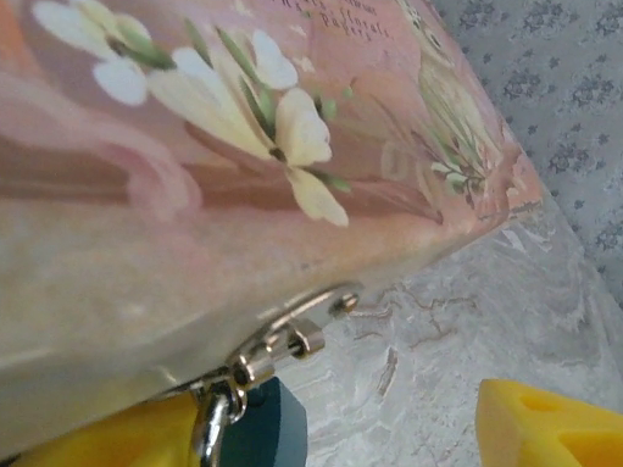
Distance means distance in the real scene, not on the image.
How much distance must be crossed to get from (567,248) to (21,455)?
529 mm

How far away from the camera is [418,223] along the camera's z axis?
0.257 feet

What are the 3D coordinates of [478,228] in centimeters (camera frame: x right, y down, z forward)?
(3.4, -0.1, 9.6)

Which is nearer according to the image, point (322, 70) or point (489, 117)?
point (322, 70)

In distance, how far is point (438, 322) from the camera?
23.4cm

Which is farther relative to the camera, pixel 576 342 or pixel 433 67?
pixel 576 342

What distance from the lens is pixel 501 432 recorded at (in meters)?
0.077

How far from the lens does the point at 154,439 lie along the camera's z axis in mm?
70

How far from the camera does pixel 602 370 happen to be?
0.383 m

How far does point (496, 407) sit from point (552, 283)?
1.197 ft

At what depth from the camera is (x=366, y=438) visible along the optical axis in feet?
0.541

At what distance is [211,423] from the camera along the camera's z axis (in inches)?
3.00

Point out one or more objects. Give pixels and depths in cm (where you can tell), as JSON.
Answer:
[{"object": "metal shackle", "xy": [209, 460], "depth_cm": 7.5}, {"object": "padlock", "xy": [260, 443]}, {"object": "hasp", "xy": [300, 321]}]

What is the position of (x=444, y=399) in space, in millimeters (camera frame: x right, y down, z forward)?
(59, 73, 207)

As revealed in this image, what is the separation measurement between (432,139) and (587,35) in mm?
600

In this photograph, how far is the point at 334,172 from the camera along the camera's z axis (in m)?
0.069

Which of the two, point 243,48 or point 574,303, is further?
point 574,303

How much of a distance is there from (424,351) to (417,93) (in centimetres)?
14.0
